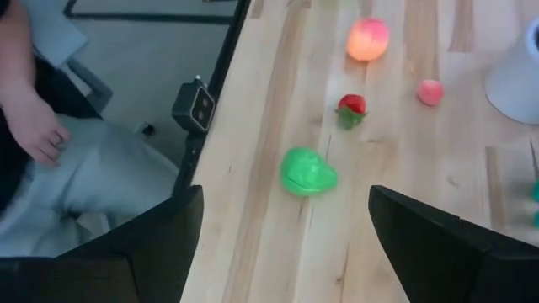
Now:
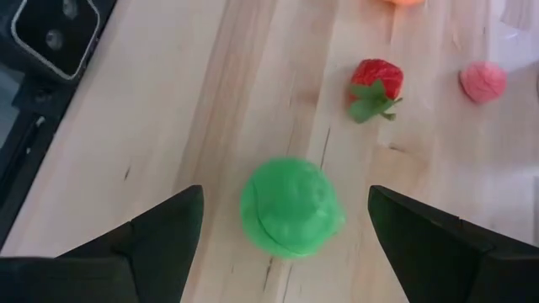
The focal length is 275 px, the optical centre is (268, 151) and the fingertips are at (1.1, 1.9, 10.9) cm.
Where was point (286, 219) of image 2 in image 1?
[299, 171]
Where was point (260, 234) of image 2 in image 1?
[288, 180]
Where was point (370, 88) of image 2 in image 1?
[343, 110]
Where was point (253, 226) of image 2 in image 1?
[285, 180]
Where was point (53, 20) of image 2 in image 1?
[200, 108]
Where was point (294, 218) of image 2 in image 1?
[303, 170]
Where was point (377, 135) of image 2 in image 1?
[360, 136]
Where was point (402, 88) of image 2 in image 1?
[366, 107]
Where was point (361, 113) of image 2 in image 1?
[347, 124]
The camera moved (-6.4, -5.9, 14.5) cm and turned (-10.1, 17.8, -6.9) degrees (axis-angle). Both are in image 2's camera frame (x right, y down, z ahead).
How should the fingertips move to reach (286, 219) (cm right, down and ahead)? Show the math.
Same point in image 1: (299, 171)
Lens distortion: small
With the camera's turn undone = (299, 171) rotated by (10.1, -17.8, 6.9) degrees = (213, 120)
Parallax in y = 120 - 219 = -99 px
Pixels from centre = 120 - 151 = -31 px
Depth = (focal length × move down - pixels from centre × move ahead) / parallax = (275 × (-5.9) - (-31) × 14.5) / (-99) = (-1622.5 - (-449.5)) / (-99) = -1173 / (-99) = 11.8 cm
Right of the camera = (x - centre x) × depth / focal length = (286 - 268) × 11.8 / 275 = 0.8 cm
Down from the camera = (y - centre y) × depth / focal length = (219 - 151) × 11.8 / 275 = 2.9 cm
Offset = (right, down, depth) - fingertips = (0.8, 2.9, 11.8) - (1.1, 1.9, 10.9) = (-0.3, 1.0, 0.9) cm
Would the fingertips close on that exact spot? maybe
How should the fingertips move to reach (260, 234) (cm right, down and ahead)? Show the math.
Same point in image 1: (288, 180)
Lens distortion: small
With the camera's turn undone = (288, 180) rotated by (10.1, -17.8, 6.9) degrees = (201, 128)
Parallax in y = 128 - 234 = -106 px
Pixels from centre = 128 - 151 = -23 px
Depth = (focal length × move down - pixels from centre × move ahead) / parallax = (275 × (-5.9) - (-23) × 14.5) / (-106) = (-1622.5 - (-333.5)) / (-106) = -1289 / (-106) = 12.2 cm
Right of the camera = (x - centre x) × depth / focal length = (260 - 268) × 12.2 / 275 = -0.4 cm
Down from the camera = (y - centre y) × depth / focal length = (234 - 151) × 12.2 / 275 = 3.7 cm
Offset = (right, down, depth) - fingertips = (-0.4, 3.7, 12.2) - (1.1, 1.9, 10.9) = (-1.5, 1.8, 1.3) cm
Would the fingertips close on that exact spot? no
